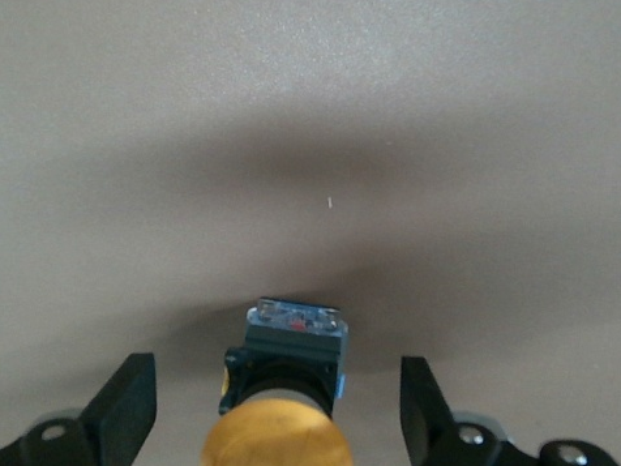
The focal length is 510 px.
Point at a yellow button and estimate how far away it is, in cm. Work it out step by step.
Position in the image: (275, 450)
Endpoints: (202, 451), (350, 451)
Size in the image = 350 − 202 = 148 px
Physical size ≈ 3.6 cm
Depth = focal length × physical size ÷ size in the image = 510 × 3.6 ÷ 148 = 12.4 cm
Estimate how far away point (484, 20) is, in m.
0.179
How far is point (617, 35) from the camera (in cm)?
17.8
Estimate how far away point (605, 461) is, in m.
0.100
